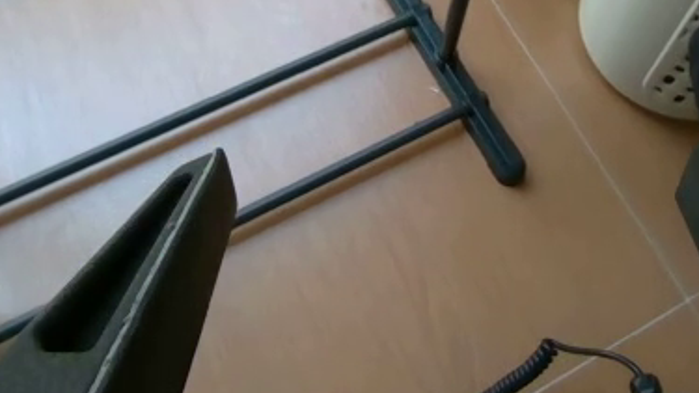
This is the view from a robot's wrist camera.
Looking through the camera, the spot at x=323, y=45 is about 1004 mm away.
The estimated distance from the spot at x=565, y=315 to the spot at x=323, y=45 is 568 mm.
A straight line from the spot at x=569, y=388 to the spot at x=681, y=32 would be 497 mm long.
